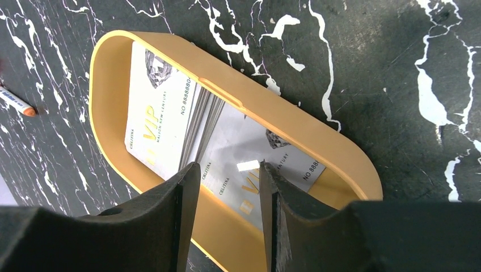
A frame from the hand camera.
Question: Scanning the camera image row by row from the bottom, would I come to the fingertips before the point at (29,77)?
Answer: yes

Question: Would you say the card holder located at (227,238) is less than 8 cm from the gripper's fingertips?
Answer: yes

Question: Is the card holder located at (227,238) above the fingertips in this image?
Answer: no

